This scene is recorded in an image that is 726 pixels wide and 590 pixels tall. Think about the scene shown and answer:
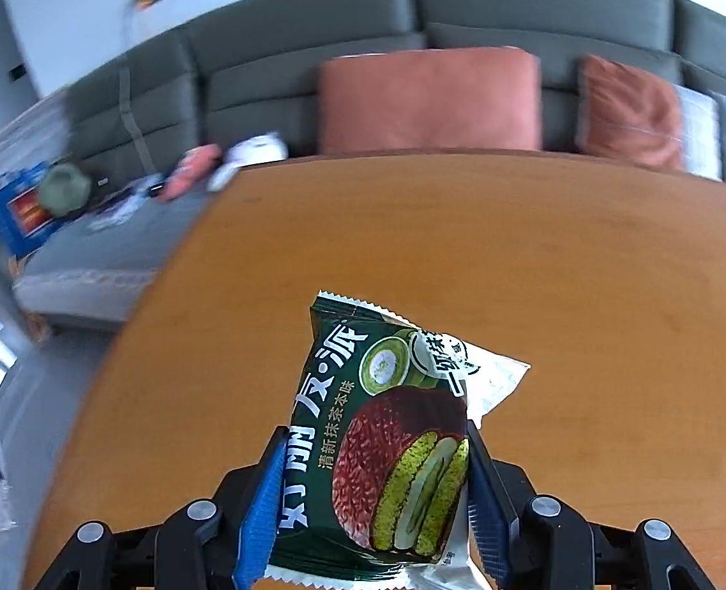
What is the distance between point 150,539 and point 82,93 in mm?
1944

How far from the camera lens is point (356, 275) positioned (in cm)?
30.9

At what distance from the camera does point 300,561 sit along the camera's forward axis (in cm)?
8.4

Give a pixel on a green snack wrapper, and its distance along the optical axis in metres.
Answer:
[375,449], 0.096 metres

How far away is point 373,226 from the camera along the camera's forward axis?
351 mm

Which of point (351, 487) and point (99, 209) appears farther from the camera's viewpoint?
point (99, 209)

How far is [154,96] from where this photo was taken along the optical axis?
3.808 ft

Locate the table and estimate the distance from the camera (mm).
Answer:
[599, 302], 252 mm

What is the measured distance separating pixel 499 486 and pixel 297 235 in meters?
0.314

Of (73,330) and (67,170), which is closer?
(67,170)

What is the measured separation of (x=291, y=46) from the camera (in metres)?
1.030

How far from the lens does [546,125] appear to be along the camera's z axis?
2.833 ft

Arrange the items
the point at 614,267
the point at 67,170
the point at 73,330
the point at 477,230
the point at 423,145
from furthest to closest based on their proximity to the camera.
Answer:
the point at 73,330, the point at 67,170, the point at 423,145, the point at 477,230, the point at 614,267

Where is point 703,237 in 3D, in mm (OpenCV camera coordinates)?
(340, -70, 281)

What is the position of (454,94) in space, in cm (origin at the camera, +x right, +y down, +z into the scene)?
(21.0, -48.1, 83.2)

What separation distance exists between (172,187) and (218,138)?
0.220 m

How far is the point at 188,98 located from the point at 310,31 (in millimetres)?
487

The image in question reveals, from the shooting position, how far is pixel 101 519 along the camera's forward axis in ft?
0.626

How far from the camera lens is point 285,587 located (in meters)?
0.157
